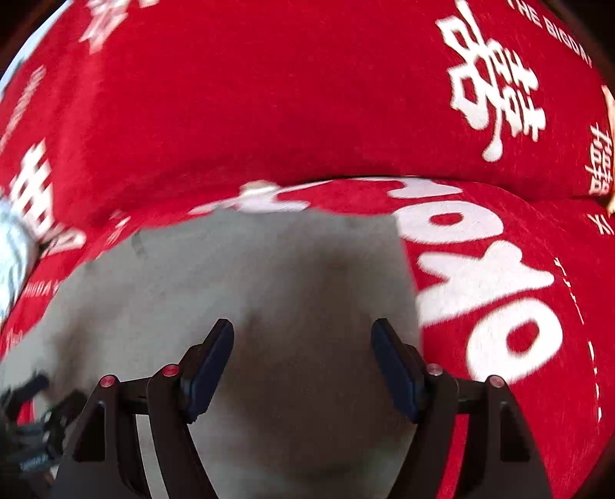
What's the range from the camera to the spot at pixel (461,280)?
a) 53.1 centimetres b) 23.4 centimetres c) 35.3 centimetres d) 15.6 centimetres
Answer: d
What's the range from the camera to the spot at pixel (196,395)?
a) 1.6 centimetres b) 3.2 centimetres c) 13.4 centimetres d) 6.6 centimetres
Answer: d
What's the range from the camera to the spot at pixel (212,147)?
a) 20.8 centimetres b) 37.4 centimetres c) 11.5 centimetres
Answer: a
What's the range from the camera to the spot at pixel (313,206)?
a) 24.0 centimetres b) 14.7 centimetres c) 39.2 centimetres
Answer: a
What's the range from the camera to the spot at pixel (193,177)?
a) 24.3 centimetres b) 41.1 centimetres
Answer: a
